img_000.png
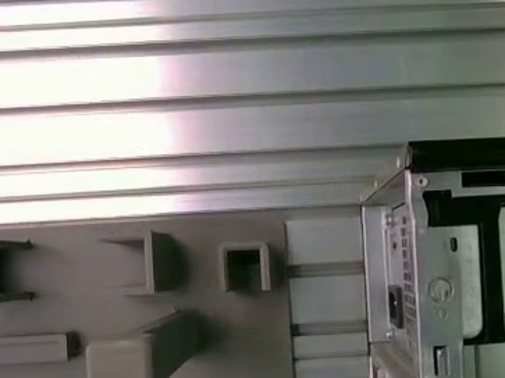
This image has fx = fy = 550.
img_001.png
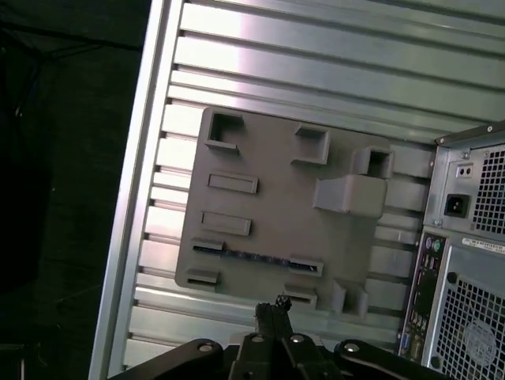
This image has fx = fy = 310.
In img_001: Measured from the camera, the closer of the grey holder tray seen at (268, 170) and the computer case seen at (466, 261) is the computer case.
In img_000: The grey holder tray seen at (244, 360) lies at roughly 36 cm from the camera.
